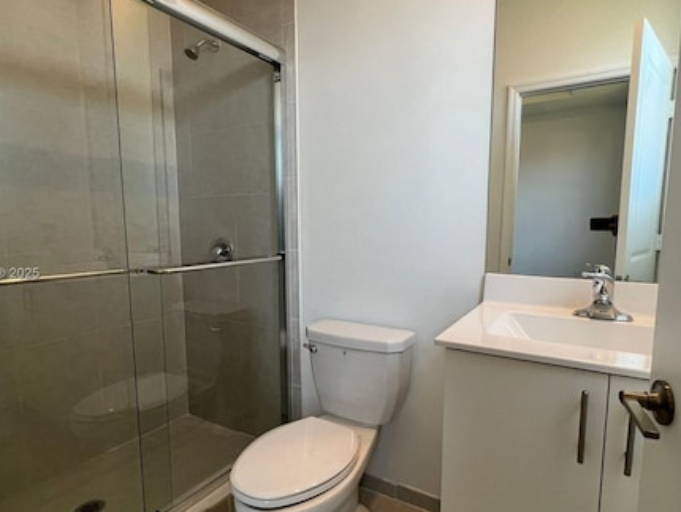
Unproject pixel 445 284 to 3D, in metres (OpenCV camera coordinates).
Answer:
(0.39, 0.11, 1.50)

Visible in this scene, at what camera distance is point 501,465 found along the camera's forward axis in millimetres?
916

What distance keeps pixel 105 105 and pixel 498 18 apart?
5.40ft

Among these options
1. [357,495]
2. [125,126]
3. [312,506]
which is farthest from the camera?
[125,126]

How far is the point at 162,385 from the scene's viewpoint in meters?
1.93

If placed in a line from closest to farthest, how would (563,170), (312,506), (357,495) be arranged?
(312,506)
(563,170)
(357,495)

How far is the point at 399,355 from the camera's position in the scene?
148 centimetres

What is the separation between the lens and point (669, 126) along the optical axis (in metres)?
1.18

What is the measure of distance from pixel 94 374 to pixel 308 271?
1058mm

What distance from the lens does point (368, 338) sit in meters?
1.49

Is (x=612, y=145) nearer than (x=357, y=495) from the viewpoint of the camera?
Yes

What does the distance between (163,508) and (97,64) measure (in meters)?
1.84

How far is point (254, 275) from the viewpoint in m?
1.93

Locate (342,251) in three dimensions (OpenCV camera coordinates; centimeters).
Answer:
(1, -1, 173)

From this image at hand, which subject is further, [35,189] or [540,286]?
[35,189]

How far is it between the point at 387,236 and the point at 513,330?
60cm

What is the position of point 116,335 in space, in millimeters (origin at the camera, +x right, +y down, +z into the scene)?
(-1041, 375, 1893)

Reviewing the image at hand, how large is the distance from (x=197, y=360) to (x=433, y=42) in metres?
1.74

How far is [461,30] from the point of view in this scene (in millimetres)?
1414

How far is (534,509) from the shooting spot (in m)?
0.88

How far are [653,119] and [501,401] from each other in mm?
938

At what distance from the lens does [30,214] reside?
1.69 m

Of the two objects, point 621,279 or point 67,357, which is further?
point 67,357
